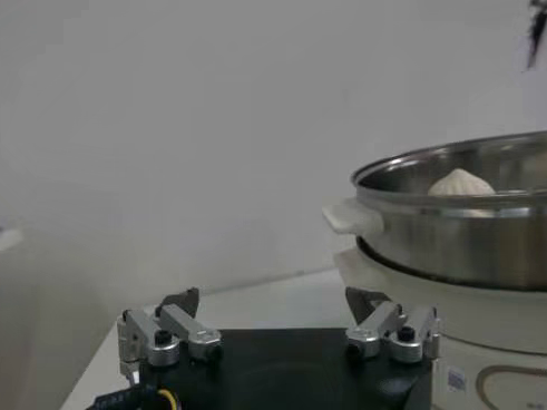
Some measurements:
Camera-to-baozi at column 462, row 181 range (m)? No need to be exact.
0.44 m
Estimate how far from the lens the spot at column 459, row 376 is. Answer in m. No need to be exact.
0.32 m
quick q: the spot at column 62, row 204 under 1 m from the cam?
yes
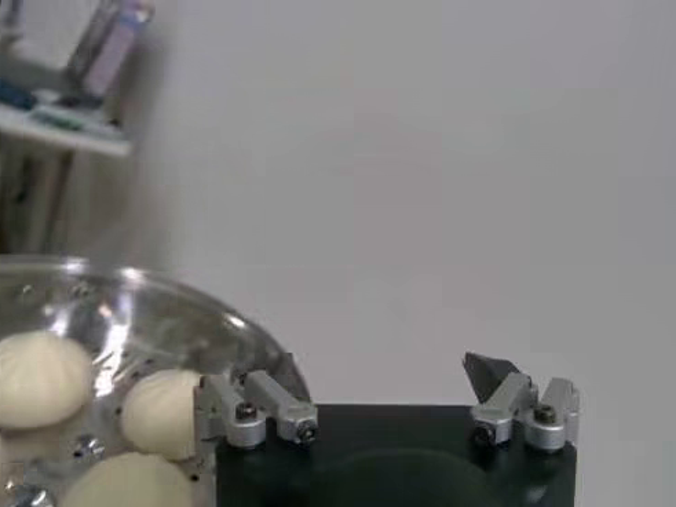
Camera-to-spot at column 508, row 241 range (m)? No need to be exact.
0.43 m
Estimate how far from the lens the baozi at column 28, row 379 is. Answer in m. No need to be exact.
0.32 m
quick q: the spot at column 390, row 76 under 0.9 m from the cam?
yes
